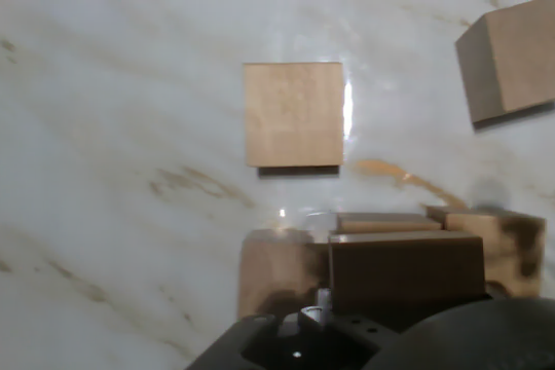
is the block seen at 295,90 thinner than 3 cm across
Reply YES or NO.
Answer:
NO
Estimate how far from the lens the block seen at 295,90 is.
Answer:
26.9 cm
